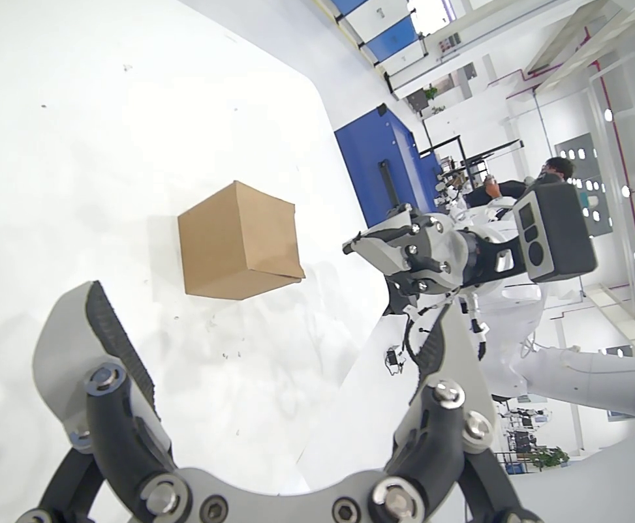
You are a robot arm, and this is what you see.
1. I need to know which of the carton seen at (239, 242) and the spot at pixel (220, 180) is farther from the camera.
The spot at pixel (220, 180)
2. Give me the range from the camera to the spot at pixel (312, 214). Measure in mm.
588mm
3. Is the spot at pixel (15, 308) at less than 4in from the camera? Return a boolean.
False
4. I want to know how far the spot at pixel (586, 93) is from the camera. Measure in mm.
6186mm
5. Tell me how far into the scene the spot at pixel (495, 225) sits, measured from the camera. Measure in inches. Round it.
15in
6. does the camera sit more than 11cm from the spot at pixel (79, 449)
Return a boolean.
False
